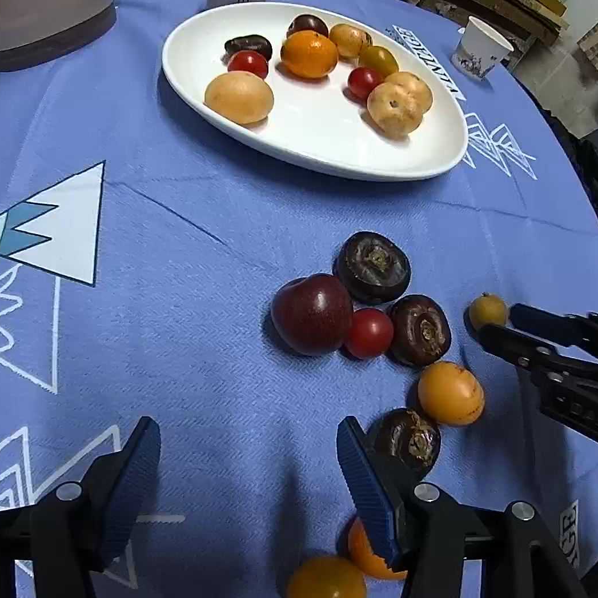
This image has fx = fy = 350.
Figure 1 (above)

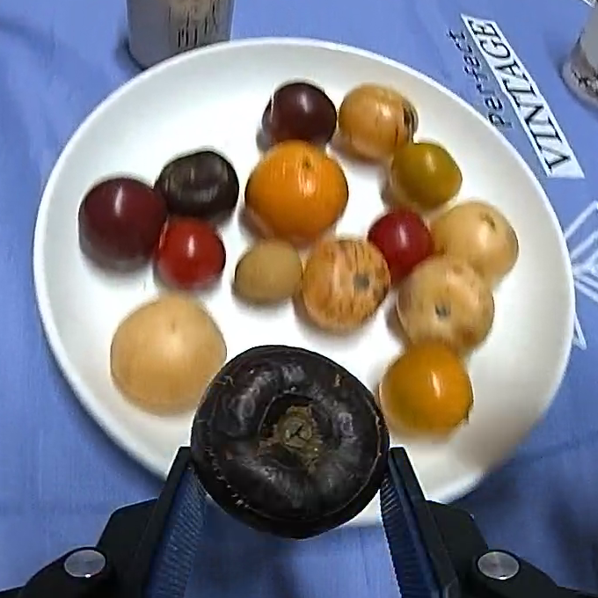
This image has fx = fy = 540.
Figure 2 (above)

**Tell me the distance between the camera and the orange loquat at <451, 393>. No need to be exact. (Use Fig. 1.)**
16 cm

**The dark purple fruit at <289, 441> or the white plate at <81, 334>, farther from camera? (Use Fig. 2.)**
The white plate

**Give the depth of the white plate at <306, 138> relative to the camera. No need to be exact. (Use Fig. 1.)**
22 cm

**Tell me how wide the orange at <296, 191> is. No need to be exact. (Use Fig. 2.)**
4 cm

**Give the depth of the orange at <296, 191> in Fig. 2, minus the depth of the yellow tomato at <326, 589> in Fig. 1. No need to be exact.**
10 cm

